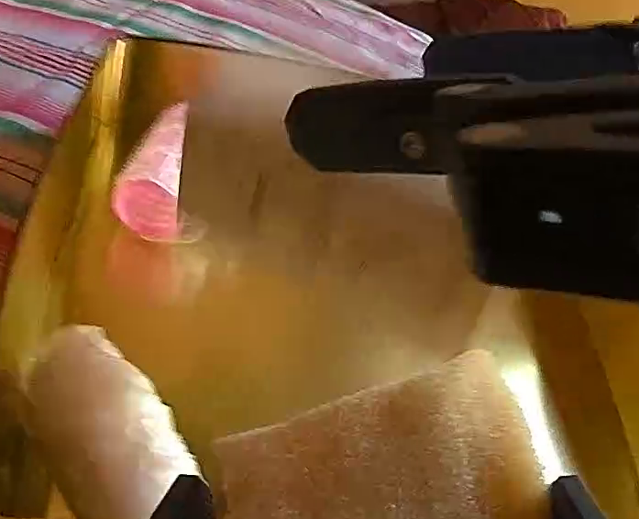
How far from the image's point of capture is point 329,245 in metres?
0.272

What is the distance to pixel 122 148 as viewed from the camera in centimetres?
27.3

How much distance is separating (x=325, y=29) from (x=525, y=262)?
0.414 meters

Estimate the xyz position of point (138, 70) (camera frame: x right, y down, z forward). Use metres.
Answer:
(-0.091, -0.096, 0.263)

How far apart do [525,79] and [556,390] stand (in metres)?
0.175

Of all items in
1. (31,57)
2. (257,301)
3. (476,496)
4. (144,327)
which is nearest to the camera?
(476,496)

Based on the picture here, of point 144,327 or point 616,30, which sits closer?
point 616,30

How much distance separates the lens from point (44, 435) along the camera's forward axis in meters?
0.139

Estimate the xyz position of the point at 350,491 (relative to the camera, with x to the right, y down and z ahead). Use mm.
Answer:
(6, 49, 112)

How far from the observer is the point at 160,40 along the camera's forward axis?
0.258 m

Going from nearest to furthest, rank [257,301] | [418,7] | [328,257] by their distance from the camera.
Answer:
1. [257,301]
2. [328,257]
3. [418,7]

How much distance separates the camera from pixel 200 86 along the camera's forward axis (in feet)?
0.906

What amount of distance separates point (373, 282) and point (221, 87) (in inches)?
4.96

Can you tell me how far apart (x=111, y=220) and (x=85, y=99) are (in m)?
0.056

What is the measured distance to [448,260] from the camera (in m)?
0.294

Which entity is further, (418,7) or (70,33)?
(418,7)

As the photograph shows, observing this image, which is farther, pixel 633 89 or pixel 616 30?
pixel 616 30

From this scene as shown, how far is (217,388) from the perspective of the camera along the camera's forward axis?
0.206 meters

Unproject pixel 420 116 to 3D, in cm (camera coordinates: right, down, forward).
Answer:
(1.9, -2.8, 10.5)

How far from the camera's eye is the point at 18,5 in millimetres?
342

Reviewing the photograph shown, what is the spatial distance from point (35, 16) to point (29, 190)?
0.181m

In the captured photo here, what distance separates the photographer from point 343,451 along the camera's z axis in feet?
0.385

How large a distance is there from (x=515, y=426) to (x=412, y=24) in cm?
54.7
